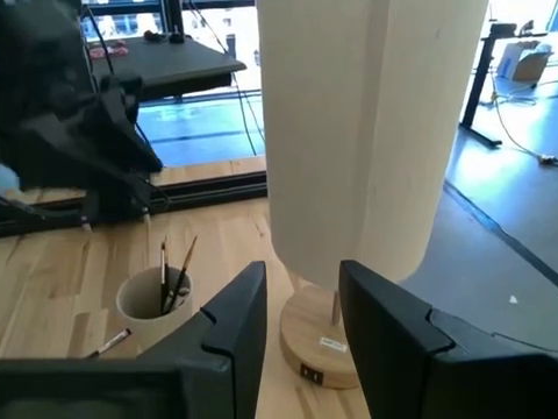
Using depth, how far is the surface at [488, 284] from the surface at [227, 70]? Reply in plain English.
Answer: Straight-line distance, the surface at [488, 284] to the surface at [227, 70]: 149 cm.
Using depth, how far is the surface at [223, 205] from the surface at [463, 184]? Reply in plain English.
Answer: Straight-line distance, the surface at [223, 205] to the surface at [463, 184]: 216 cm.
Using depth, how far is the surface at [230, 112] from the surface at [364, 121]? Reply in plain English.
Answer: Straight-line distance, the surface at [230, 112] to the surface at [364, 121]: 337 cm.
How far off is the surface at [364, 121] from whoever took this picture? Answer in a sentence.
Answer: The range from the camera to the surface at [364, 121] is 24 cm.
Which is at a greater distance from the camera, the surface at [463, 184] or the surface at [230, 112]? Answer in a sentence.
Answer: Comparing the surface at [230, 112] and the surface at [463, 184], the more distant object is the surface at [230, 112].
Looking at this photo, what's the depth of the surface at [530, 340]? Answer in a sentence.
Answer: The range from the camera to the surface at [530, 340] is 148 cm.
